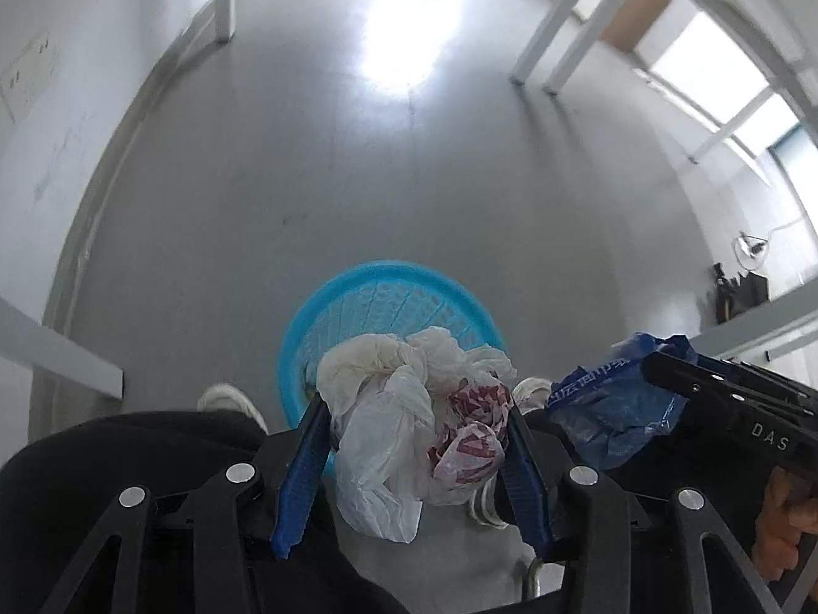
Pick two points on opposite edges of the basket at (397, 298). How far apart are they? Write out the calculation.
Actual size ≈ 24.3 cm
Opposite edges: (277, 364), (470, 293)
Size in the image = √((470 - 277)² + (364 - 293)²) = 206 px
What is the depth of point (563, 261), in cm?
88.6
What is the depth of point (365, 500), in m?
0.107
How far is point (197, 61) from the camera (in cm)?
81.7
